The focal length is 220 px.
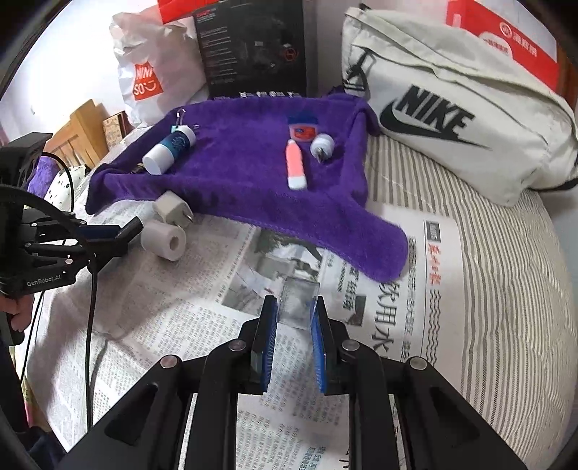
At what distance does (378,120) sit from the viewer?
246 mm

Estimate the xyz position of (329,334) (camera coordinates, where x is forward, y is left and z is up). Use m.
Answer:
(0.083, -0.014, -0.035)

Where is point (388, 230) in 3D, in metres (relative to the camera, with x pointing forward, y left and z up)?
(0.135, -0.062, 0.010)

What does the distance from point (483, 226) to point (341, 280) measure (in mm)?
177

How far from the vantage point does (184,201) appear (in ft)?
0.588

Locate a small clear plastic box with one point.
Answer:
(298, 302)

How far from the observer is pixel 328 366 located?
0.220 feet

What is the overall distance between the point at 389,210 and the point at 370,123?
0.145 metres

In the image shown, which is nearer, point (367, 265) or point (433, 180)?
point (367, 265)

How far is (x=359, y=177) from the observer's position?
16.4 centimetres

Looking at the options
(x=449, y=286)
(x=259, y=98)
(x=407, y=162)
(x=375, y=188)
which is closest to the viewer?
(x=449, y=286)

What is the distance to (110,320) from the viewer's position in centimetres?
13.7

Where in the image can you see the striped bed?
(506,289)

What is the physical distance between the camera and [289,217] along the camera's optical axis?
0.163 m

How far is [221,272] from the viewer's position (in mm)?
163

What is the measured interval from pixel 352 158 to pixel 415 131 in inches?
4.76

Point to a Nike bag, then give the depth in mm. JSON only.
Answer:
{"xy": [452, 109], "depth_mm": 159}

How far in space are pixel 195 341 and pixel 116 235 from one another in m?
0.140

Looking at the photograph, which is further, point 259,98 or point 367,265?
point 259,98

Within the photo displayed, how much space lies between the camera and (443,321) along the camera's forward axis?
0.405ft
